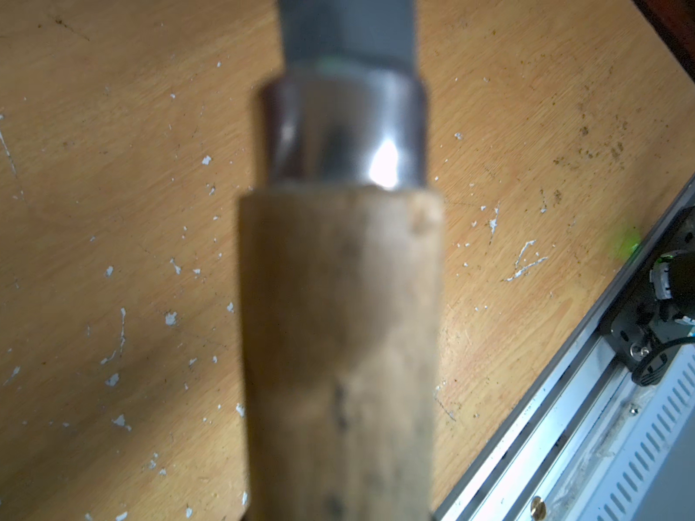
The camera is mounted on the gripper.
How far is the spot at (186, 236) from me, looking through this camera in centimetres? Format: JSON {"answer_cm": 21.4}
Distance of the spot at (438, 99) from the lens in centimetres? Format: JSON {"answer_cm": 29.7}
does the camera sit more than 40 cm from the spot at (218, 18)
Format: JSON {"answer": false}
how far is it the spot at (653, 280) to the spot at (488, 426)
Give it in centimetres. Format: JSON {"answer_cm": 22.6}
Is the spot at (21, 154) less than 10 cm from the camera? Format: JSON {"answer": false}
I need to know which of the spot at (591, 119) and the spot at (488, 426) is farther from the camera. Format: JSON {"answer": "spot at (591, 119)"}
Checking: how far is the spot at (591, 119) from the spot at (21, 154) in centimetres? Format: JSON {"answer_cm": 53.3}
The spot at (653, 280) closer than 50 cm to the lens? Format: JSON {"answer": true}
